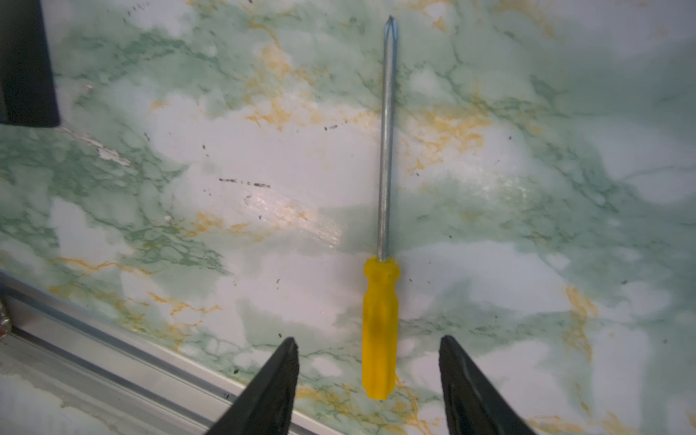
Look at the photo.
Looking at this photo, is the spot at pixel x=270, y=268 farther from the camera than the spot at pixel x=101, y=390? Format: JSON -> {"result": false}
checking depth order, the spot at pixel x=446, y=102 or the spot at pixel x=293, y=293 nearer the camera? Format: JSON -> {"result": "spot at pixel x=446, y=102"}
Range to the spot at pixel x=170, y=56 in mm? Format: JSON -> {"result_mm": 113}
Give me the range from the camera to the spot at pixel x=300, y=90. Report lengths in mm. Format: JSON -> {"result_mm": 109}
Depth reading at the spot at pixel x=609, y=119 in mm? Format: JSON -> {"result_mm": 97}
